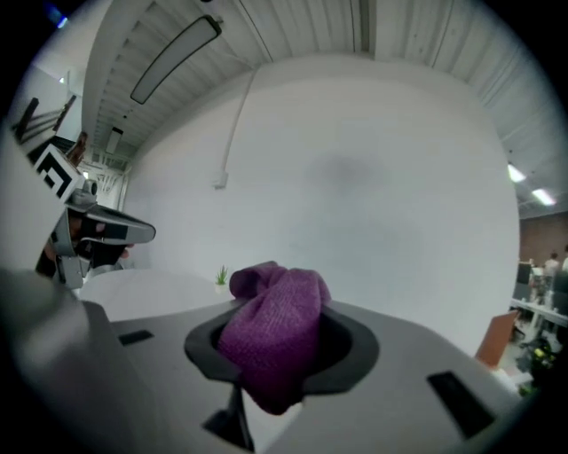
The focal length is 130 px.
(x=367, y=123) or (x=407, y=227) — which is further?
(x=367, y=123)

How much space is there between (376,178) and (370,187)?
0.050m

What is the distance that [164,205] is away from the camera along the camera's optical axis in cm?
93.2

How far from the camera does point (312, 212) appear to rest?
540 mm

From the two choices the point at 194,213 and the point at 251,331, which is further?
the point at 194,213

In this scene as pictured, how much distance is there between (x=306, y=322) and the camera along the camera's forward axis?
64 millimetres

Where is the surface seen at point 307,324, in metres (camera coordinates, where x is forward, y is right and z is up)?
(0.064, 0.013, -0.052)

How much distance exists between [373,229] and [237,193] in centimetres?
65.0

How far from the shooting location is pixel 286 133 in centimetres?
60.7

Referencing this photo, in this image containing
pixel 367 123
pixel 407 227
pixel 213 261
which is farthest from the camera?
pixel 213 261

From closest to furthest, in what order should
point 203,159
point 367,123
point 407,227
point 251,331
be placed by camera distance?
point 251,331, point 407,227, point 367,123, point 203,159

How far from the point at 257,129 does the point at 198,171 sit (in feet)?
1.631

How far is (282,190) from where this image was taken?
590 millimetres

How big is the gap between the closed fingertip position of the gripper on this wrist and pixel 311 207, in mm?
477

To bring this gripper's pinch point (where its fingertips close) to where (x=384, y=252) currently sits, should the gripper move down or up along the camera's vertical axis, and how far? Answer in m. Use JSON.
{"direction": "down", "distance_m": 0.034}

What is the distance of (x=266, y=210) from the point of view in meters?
0.607

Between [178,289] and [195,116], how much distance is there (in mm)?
1504

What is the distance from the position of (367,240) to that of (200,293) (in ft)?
2.492

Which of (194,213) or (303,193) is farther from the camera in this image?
(194,213)

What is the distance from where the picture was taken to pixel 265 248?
1.942 ft

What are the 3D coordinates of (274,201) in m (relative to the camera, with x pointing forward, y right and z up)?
(0.598, -0.041, 0.126)

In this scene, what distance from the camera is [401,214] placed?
0.426m

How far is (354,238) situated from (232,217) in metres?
0.580

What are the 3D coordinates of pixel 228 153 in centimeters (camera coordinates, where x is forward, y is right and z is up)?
(71.9, -33.6, 46.1)

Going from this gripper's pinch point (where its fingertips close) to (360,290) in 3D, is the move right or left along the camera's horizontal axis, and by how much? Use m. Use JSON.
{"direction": "right", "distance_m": 0.304}

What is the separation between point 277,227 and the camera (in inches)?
22.98

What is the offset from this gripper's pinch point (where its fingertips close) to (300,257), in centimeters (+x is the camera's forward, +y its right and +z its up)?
(43.4, 7.5, -6.2)
